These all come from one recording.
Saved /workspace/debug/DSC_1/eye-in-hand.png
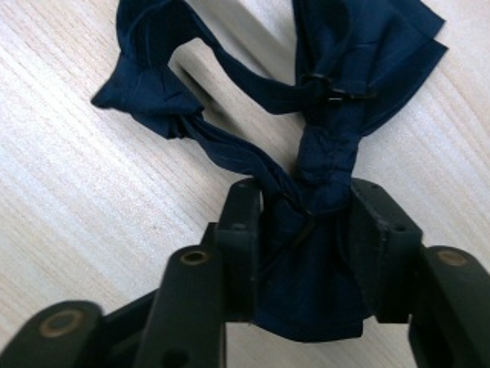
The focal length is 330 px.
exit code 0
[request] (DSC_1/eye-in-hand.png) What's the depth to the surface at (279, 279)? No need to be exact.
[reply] 9 cm
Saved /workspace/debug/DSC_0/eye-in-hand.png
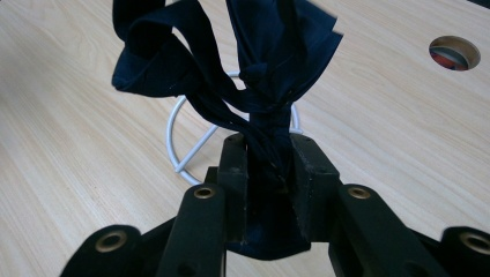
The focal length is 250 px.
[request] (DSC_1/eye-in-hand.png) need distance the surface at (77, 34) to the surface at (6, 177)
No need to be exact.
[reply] 5 cm
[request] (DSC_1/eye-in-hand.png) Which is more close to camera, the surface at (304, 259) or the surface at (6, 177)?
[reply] the surface at (304, 259)
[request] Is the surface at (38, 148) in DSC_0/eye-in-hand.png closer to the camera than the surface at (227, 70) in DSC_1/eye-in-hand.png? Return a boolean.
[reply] false
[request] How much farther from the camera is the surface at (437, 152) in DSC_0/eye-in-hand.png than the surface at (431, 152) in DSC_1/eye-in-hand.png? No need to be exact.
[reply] 12 cm
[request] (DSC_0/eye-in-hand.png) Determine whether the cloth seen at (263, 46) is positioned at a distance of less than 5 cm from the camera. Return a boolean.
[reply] false
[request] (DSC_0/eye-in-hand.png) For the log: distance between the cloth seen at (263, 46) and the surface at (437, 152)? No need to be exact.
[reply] 23 cm
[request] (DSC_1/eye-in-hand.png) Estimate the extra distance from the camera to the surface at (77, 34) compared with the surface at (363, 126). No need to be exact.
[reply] 2 cm
